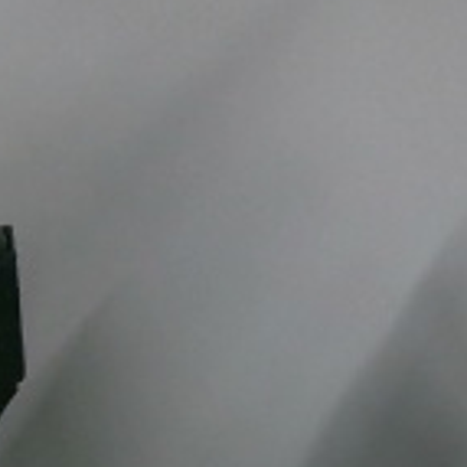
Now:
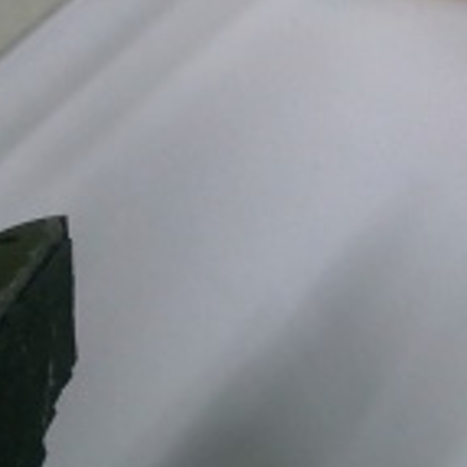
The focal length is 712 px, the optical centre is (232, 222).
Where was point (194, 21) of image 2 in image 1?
out of view
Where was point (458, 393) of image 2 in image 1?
[323, 259]
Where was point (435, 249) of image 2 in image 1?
[295, 108]
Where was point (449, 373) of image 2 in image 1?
[312, 239]
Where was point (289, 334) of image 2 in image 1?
[124, 205]
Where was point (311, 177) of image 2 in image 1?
[152, 37]
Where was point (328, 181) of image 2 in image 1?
[171, 40]
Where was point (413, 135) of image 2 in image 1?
out of view
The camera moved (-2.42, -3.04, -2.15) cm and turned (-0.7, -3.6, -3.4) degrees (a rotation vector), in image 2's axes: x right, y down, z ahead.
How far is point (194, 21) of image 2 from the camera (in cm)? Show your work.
Same point in image 1: out of view, so can't triangulate
Depth ≈ 18.5 cm
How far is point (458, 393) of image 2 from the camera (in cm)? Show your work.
Same point in image 1: (323, 259)
Lens distortion: small
Without the rotation = (323, 259) rotated by (0.7, 3.6, 3.4) degrees = (367, 257)
Shift in y = 257 - 393 = -136 px
Pixels from centre = 257 - 222 = 35 px
Depth = (focal length * move down - pixels from centre * move ahead) / shift = (712 * (-3.04) - 35 * (-2.15)) / (-136) = (-2164.48 - (-75.25)) / (-136) = -2089.23 / (-136) = 15.4 cm
